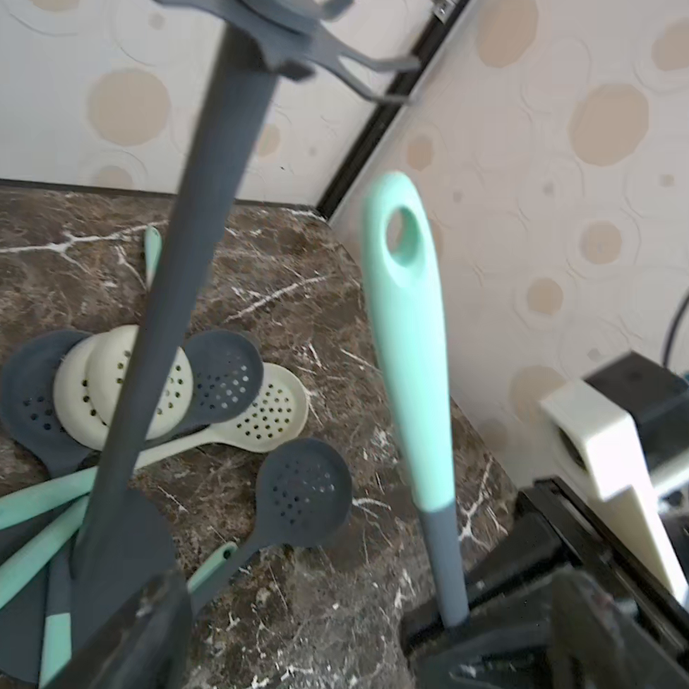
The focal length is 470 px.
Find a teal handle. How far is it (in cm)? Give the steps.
Location: (402, 284)
Opposite edges: (376, 346), (444, 338)
Size in pixels = √((444 − 376)² + (346 − 338)²) = 68 px
True size ≈ 1.8 cm
Depth = focal length × true size ÷ size in pixels = 470 × 1.8 ÷ 68 = 12.4 cm
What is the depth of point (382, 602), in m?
0.497
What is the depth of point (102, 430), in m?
0.411
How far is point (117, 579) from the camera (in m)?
0.375
